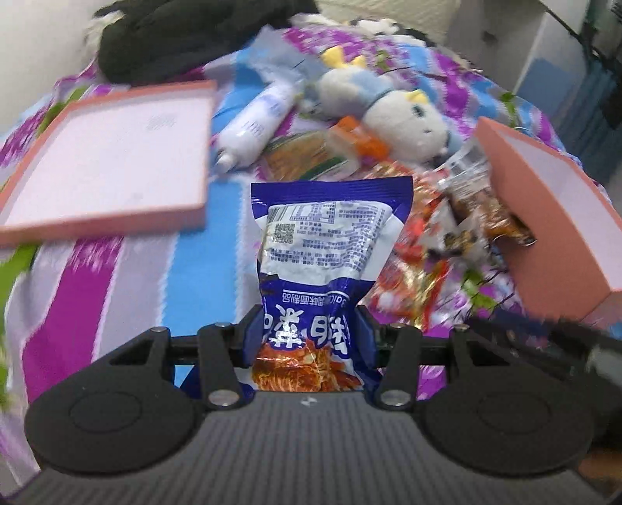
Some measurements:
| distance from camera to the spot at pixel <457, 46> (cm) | 158.6 |
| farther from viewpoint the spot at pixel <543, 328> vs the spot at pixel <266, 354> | spot at pixel <543, 328> |
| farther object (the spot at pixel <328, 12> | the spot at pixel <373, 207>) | spot at pixel <328, 12> |
